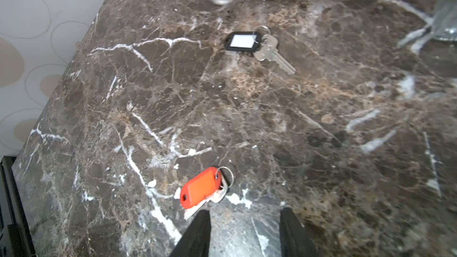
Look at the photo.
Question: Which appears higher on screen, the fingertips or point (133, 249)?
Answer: the fingertips

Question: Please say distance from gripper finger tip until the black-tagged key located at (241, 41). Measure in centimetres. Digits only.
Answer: 16.1

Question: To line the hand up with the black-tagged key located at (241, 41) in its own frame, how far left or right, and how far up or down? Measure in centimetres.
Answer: left: 0.1, up: 6.7

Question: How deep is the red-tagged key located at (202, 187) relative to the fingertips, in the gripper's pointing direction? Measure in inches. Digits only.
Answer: 2.1

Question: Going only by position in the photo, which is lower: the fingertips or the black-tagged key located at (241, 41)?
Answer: the fingertips

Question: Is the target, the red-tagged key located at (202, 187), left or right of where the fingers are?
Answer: left

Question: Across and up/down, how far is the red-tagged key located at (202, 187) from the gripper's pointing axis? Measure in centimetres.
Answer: left: 3.6, down: 3.6

